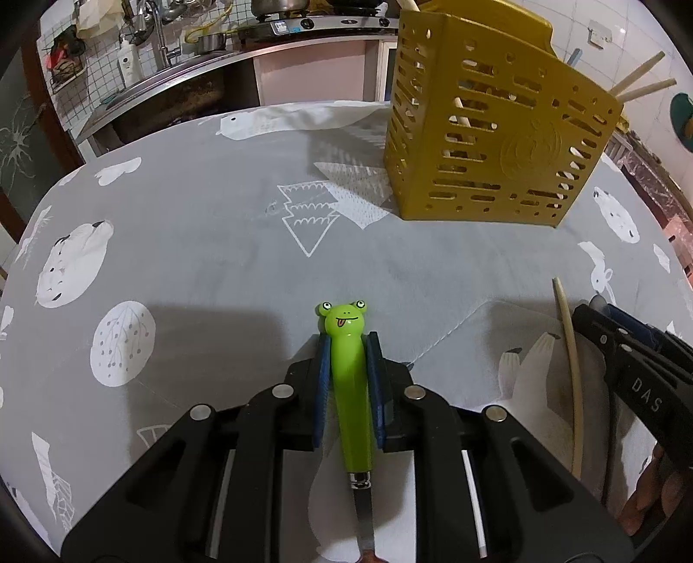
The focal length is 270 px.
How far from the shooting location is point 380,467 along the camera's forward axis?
94mm

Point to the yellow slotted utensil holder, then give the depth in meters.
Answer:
[490,130], 0.112 meters

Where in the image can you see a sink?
(173, 74)

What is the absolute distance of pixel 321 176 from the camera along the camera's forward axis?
18.6 cm

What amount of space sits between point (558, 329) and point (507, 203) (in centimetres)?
9.2

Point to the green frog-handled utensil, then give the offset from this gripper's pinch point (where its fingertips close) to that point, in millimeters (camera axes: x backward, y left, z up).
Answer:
(351, 390), offset (28, -2, -12)

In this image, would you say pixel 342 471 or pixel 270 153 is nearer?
pixel 342 471

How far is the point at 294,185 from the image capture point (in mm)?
180

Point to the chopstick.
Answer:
(572,368)

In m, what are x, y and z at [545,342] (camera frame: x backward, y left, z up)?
(-0.122, -0.117, -0.039)

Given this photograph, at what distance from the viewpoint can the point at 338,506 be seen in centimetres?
8.3

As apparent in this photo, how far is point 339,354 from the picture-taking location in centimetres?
11.0

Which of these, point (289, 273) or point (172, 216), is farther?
point (172, 216)

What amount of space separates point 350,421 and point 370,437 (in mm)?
13

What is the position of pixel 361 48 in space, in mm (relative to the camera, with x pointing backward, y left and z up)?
(-852, -65, 989)

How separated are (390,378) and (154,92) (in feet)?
2.86

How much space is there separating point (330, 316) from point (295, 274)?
3.4 centimetres

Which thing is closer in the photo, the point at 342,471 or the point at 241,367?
the point at 342,471

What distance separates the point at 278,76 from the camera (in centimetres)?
74.7

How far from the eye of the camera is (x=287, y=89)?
0.82m

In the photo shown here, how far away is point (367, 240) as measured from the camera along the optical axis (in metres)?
0.16
